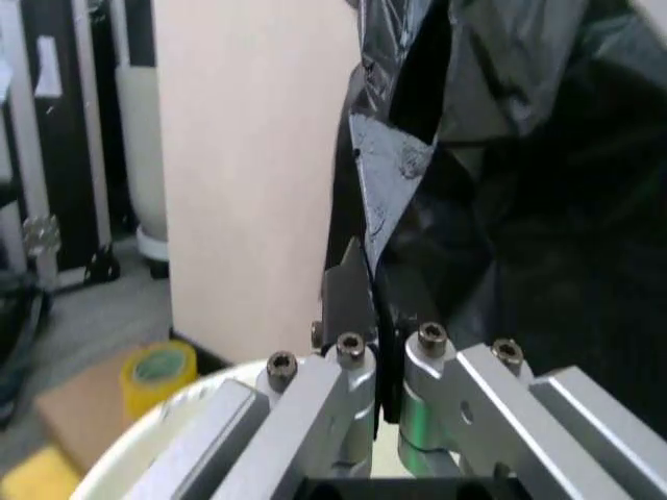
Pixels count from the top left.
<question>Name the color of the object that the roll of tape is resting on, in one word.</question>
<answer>Brown</answer>
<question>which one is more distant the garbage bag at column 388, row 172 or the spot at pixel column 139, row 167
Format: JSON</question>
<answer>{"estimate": "spot at pixel column 139, row 167"}</answer>
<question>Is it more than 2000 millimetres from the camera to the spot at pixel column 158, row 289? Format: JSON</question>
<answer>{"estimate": false}</answer>
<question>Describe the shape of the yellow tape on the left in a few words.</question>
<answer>A round, ring-shaped roll</answer>
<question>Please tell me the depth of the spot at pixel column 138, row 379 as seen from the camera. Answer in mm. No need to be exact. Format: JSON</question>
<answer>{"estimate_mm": 583}</answer>
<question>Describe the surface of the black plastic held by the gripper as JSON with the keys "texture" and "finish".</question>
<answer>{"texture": "wrinkled", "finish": "shiny"}</answer>
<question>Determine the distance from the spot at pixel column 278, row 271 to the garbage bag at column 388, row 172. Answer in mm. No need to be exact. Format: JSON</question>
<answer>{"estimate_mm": 451}</answer>
